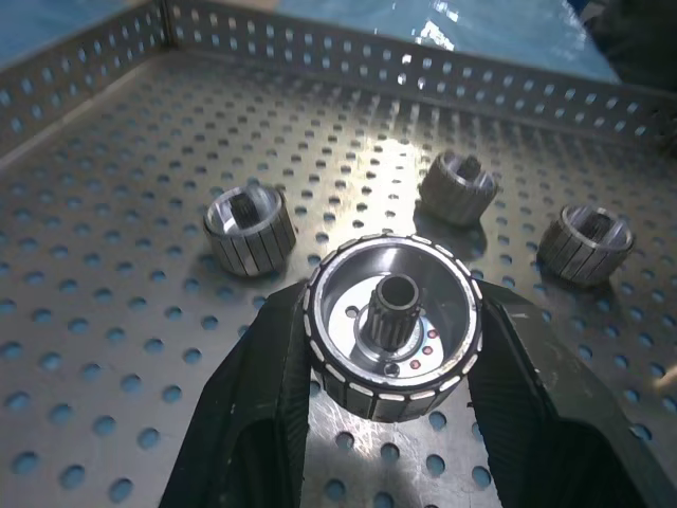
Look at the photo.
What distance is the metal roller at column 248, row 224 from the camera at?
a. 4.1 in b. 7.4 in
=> b
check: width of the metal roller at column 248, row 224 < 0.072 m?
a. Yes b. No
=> a
